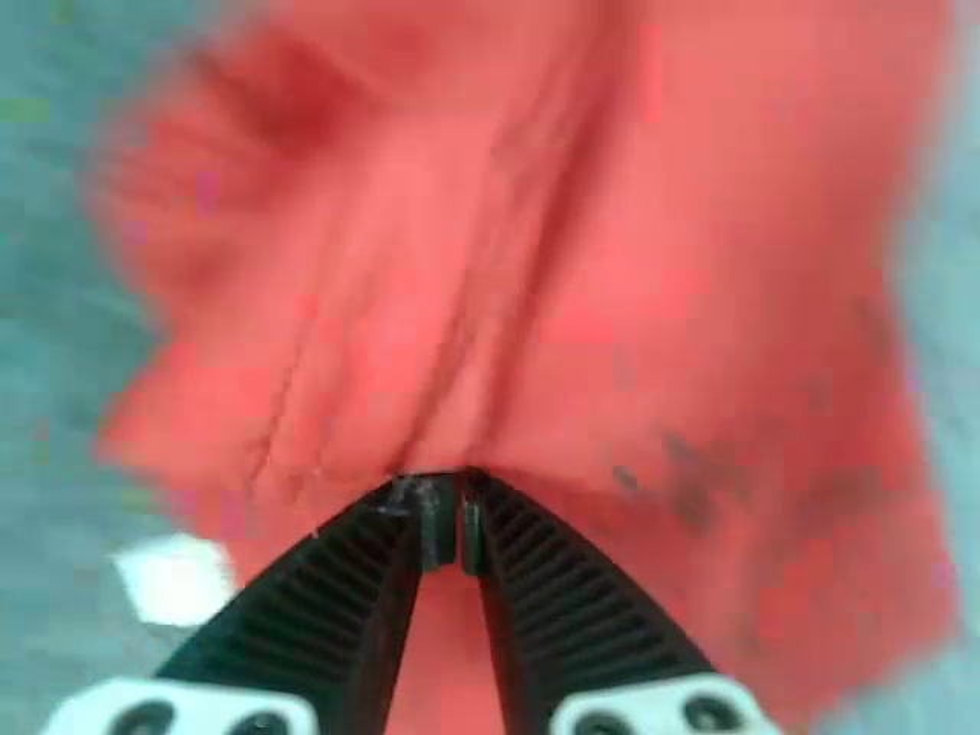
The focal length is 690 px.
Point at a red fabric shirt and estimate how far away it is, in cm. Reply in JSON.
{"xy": [548, 244], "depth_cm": 12.7}
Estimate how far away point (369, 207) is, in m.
0.121
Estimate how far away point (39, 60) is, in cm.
11.7
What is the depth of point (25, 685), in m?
0.153
